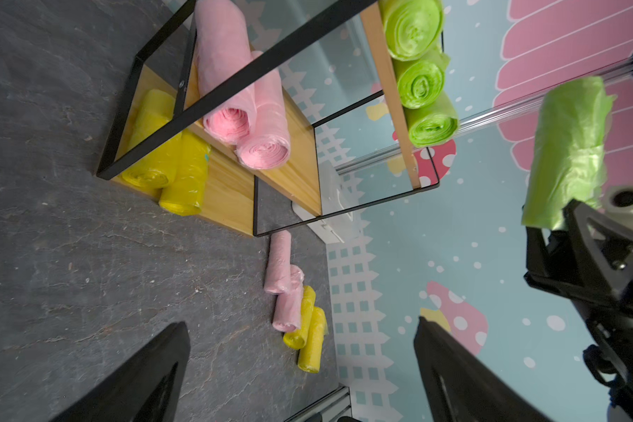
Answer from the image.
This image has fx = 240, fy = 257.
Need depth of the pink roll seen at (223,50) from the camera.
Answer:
216 mm
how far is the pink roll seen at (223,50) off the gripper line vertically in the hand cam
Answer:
up: 109 mm
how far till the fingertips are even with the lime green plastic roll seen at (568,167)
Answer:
150 mm
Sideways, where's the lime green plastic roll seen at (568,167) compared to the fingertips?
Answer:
right: 256 mm
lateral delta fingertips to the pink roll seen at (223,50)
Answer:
left: 68 mm
